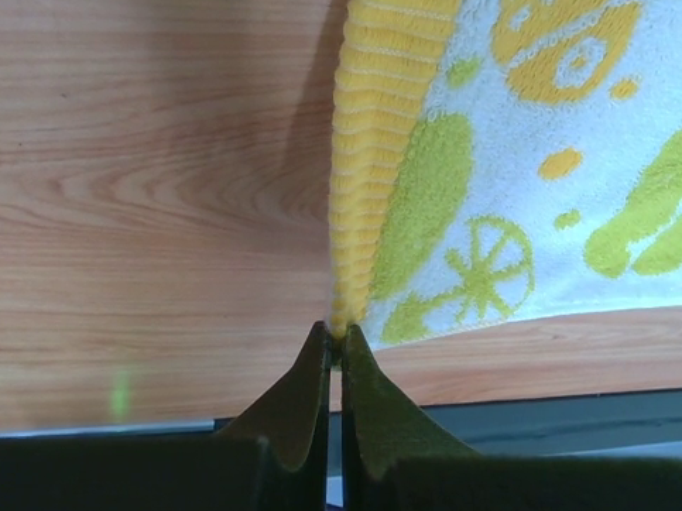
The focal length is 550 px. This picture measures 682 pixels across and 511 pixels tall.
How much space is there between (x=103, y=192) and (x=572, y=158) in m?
0.12

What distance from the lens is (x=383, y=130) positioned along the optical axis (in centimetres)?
12.3

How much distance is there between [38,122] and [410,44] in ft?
0.25

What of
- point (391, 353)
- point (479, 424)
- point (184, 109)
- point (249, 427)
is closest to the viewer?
point (249, 427)

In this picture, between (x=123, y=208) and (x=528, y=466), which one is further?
(x=123, y=208)

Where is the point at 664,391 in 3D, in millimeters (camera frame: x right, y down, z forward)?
(207, 87, 348)

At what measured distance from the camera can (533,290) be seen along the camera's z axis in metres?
0.19

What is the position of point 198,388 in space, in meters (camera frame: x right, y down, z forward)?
(-0.062, 0.058, 0.240)

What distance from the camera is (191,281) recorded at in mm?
168

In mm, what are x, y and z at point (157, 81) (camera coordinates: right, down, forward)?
(-36, -34, 108)

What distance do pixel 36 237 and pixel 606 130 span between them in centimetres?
14.7

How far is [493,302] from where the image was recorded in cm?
18.9

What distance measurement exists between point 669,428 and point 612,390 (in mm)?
135

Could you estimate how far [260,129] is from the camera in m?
0.12

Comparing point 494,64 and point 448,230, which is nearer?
point 494,64

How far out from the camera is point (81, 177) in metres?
0.13

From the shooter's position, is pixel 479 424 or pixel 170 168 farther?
pixel 479 424

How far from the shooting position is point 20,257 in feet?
0.48

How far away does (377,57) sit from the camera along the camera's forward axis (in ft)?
0.35

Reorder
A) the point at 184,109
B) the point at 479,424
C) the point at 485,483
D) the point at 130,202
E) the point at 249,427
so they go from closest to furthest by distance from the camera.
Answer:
the point at 485,483 → the point at 249,427 → the point at 184,109 → the point at 130,202 → the point at 479,424

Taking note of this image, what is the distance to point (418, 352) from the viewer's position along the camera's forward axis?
0.781 feet

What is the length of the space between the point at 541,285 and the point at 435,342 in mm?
57

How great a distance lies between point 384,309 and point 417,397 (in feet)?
0.45
